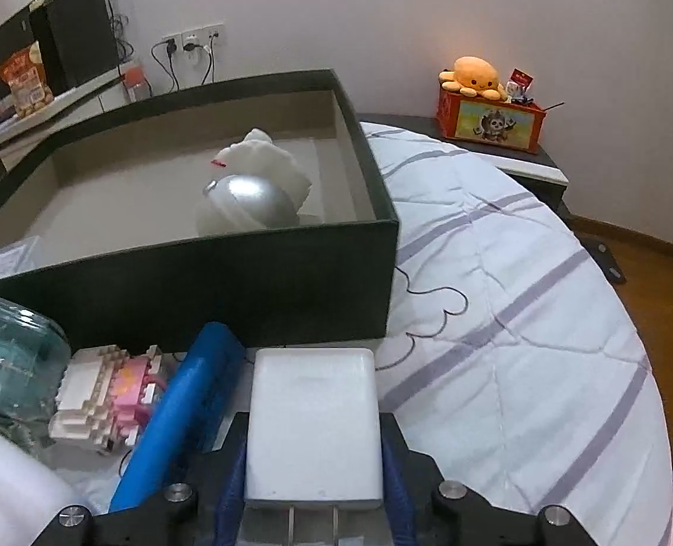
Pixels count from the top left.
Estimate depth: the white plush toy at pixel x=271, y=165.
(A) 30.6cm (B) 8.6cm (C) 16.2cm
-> C
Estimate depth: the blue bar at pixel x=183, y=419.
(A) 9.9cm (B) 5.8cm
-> A
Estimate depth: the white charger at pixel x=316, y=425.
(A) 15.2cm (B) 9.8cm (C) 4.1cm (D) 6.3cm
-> B
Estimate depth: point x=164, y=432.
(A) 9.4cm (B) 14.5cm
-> A
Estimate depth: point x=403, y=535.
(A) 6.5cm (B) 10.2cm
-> A
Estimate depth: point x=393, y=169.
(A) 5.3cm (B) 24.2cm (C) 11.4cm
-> B
